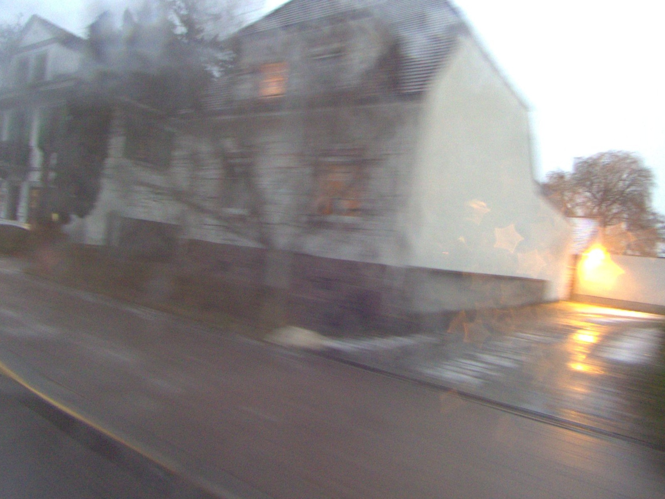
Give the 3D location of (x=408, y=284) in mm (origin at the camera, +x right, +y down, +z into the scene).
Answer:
(1652, 731, 8749)

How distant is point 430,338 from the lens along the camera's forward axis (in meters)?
7.34

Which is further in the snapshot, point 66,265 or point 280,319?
point 66,265

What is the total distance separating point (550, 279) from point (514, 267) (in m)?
6.09

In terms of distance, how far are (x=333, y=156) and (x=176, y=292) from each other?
3558 mm

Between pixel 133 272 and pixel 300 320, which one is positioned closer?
pixel 300 320

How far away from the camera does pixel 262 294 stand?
5.90 meters

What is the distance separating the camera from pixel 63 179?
1358cm

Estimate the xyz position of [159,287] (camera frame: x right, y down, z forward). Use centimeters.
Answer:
(-301, 64, 728)

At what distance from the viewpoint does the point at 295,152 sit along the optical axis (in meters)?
5.80

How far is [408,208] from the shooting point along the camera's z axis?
8840 mm

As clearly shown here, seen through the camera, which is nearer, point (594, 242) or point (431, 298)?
point (431, 298)

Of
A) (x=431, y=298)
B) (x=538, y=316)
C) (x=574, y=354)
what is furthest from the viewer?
(x=538, y=316)

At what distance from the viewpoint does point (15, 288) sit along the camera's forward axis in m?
7.71

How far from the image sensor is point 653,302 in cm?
2267

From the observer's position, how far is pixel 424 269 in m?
9.12

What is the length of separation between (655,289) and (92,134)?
28357mm

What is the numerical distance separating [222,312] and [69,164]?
10.8 m

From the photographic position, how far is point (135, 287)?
24.9 feet

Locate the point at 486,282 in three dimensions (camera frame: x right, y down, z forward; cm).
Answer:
(462, 97, 1212)

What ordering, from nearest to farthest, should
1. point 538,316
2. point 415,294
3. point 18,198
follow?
1. point 415,294
2. point 538,316
3. point 18,198

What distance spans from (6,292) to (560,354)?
32.2ft

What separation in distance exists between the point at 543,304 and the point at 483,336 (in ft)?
38.6
